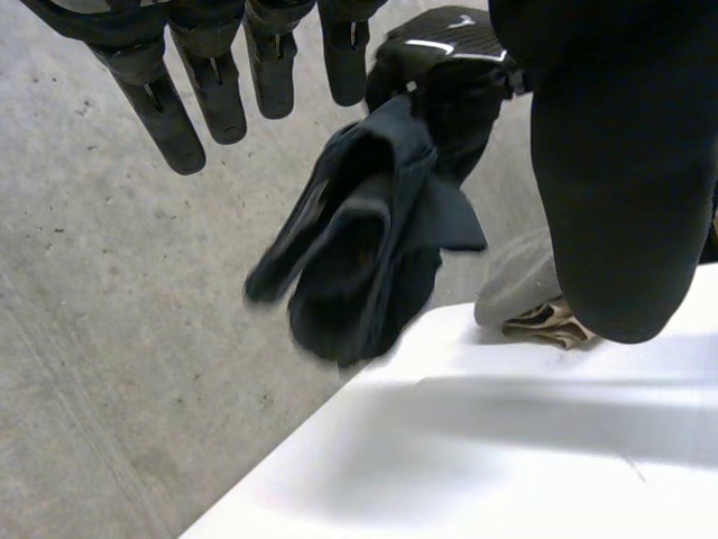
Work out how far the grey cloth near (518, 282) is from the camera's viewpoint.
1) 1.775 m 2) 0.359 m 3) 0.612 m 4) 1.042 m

3

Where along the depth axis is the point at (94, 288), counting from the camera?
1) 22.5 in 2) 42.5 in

1

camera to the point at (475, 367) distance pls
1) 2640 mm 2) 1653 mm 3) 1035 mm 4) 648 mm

4

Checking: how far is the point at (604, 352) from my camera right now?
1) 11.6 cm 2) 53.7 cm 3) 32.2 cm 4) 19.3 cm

2

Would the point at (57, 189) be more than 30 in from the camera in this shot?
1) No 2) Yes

1

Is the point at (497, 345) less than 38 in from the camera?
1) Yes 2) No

1

